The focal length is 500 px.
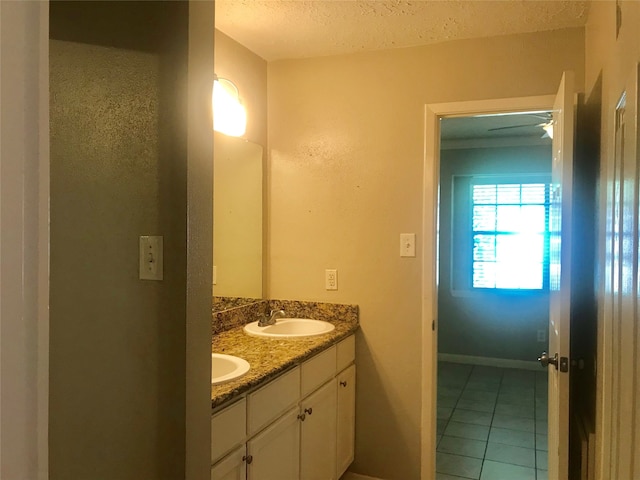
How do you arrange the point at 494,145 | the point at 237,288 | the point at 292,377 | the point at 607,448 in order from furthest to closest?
the point at 494,145 > the point at 237,288 > the point at 292,377 > the point at 607,448

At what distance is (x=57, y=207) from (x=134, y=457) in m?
0.66

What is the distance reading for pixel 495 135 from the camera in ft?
16.2

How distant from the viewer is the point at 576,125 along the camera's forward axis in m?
2.04

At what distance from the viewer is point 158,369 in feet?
4.04

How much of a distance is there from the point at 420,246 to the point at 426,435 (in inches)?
38.2

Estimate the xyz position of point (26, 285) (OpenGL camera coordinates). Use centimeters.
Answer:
(-27, -4, -47)

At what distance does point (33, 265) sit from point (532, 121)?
436cm

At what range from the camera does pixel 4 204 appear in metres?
0.44

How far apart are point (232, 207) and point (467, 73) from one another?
1.36 metres

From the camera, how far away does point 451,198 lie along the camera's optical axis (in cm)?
526

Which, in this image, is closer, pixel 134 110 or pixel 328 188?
pixel 134 110

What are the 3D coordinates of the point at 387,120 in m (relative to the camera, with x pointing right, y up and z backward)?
(0.35, 0.63, -2.62)

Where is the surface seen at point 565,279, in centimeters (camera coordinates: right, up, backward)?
(89, -14, -182)

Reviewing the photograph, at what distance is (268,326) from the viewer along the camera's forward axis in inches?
101

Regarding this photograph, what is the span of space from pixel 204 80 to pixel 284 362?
1.09 m

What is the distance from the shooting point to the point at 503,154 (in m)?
5.06

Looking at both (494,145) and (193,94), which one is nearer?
(193,94)

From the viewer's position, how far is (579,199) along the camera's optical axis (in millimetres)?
2051

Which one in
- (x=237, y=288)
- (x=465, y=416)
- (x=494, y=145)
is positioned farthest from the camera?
(x=494, y=145)

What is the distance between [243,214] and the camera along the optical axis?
2693 mm

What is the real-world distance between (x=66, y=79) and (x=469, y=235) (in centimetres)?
450
